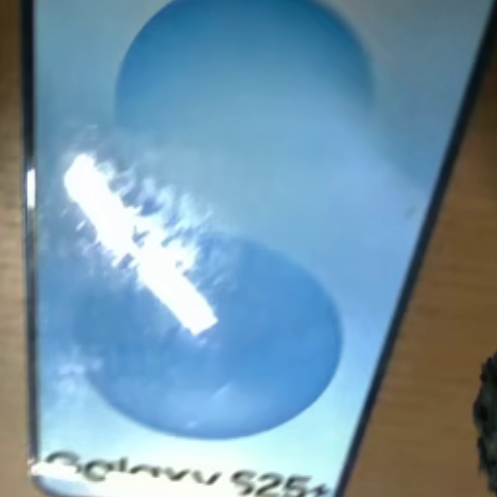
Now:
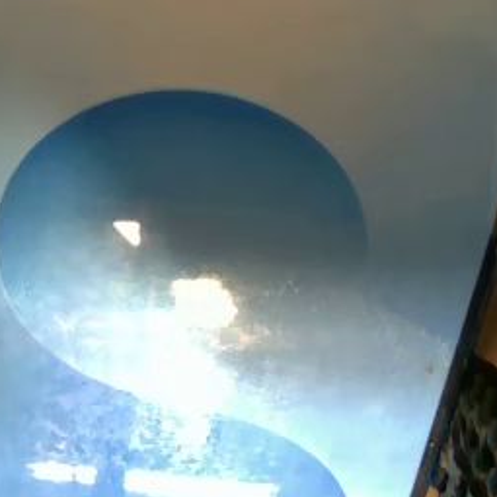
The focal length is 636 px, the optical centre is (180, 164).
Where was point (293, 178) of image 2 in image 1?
[325, 50]
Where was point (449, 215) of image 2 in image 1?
[429, 86]
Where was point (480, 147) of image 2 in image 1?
[453, 36]
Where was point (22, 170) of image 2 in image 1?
[141, 32]
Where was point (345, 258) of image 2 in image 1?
[356, 115]
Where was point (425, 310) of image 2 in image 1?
[410, 162]
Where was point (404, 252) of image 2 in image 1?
[397, 113]
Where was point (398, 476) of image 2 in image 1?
[382, 307]
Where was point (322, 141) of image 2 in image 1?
[347, 23]
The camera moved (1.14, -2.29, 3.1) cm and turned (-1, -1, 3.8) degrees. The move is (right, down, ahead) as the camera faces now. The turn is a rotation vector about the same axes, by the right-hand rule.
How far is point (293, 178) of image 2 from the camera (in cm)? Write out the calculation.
Match in image 1: (325, 50)
Lens distortion: small
With the camera's turn undone = (325, 50) rotated by (1, 1, -3.8) degrees = (329, 28)
Disparity in y = 28 - 178 = -150 px
Pixels from centre = 28 - 164 = -136 px
Depth = (focal length * move down - pixels from centre * move ahead) / disparity = (636 * (-2.29) - (-136) * 3.1) / (-150) = (-1456.44 - (-421.6)) / (-150) = -1034.84 / (-150) = 6.9 cm
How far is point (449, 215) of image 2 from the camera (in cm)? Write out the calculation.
Match in image 1: (429, 86)
Lens distortion: small
With the camera's turn undone = (429, 86) rotated by (1, 1, -3.8) degrees = (436, 57)
Disparity in y = 57 - 215 = -158 px
Pixels from centre = 57 - 164 = -107 px
Depth = (focal length * move down - pixels from centre * move ahead) / disparity = (636 * (-2.29) - (-107) * 3.1) / (-158) = (-1456.44 - (-331.7)) / (-158) = -1124.74 / (-158) = 7.1 cm
